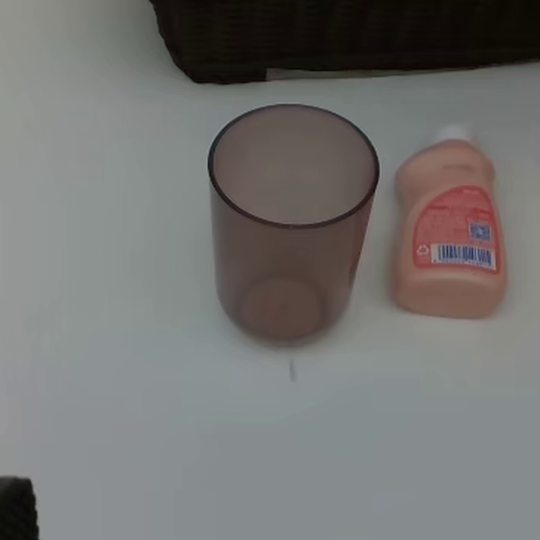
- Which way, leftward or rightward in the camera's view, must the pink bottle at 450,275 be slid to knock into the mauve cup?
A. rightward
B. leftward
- B
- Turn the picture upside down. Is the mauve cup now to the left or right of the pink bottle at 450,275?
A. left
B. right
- B
